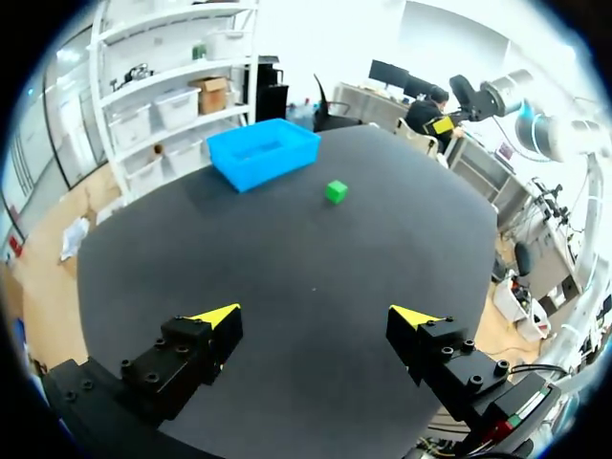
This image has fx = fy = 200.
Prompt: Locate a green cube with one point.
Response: 335,191

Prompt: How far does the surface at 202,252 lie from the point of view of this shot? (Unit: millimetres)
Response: 285

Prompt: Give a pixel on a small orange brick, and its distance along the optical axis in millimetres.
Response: small orange brick not visible

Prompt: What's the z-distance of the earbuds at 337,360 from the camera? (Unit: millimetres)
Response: earbuds not visible

